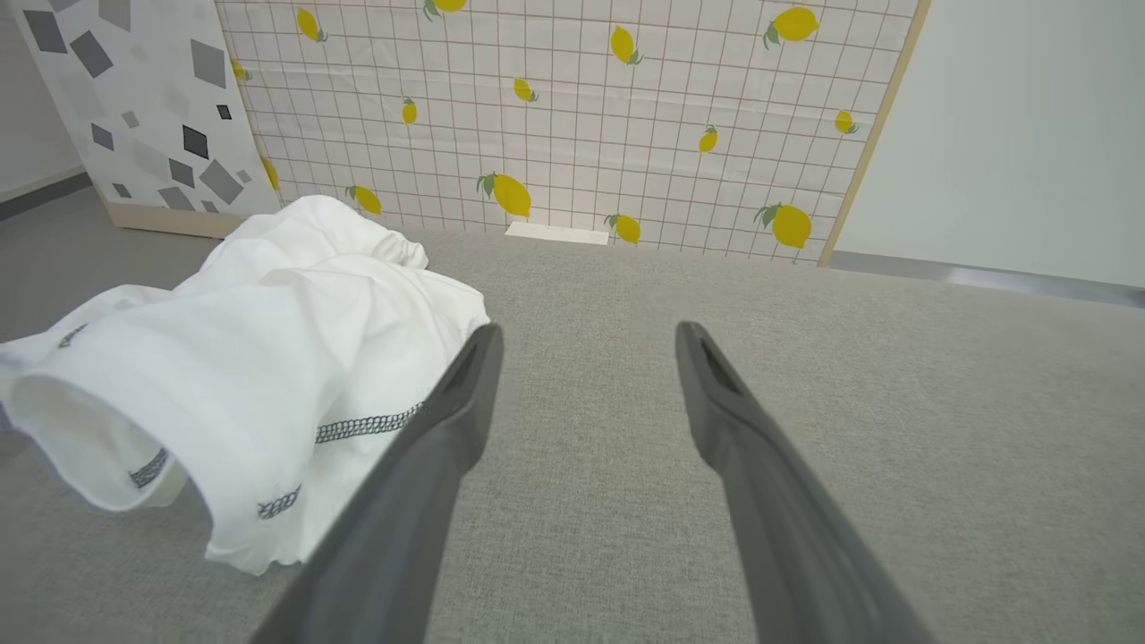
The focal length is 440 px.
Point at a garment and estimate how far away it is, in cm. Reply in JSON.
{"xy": [244, 381], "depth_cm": 17.0}
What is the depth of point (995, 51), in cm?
80.0
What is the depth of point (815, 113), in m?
0.753
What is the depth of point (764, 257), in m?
0.909
